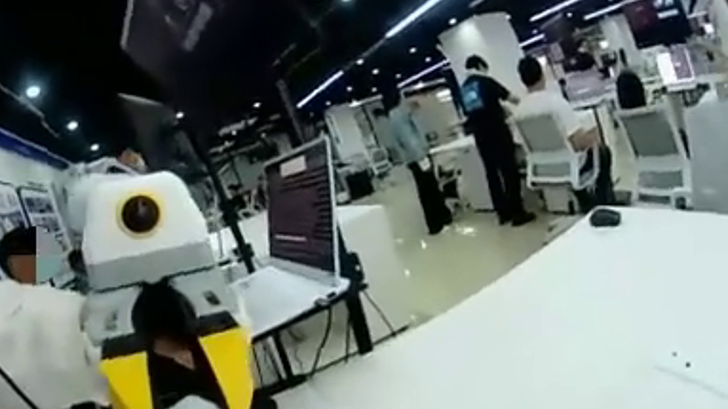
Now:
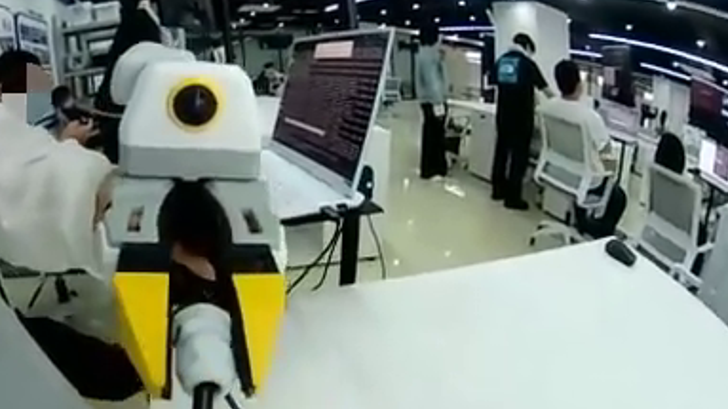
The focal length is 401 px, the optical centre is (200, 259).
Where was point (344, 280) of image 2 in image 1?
[362, 352]
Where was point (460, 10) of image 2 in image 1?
[415, 56]
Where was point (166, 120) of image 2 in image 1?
moved
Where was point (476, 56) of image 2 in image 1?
[445, 93]
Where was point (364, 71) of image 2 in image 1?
[318, 178]
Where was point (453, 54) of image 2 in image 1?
[425, 100]
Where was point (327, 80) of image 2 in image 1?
[296, 194]
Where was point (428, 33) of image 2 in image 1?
[389, 96]
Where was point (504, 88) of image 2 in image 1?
[474, 116]
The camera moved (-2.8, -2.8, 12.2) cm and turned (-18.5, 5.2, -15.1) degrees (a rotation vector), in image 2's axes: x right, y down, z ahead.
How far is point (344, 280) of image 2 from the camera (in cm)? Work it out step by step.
Same point in image 1: (362, 352)
Lens distortion: too large to triangulate
Depth by eye ≈ 72.3 cm
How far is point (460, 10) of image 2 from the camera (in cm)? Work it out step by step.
Same point in image 1: (415, 56)
Lens distortion: too large to triangulate
Depth by eye ≈ 406.1 cm
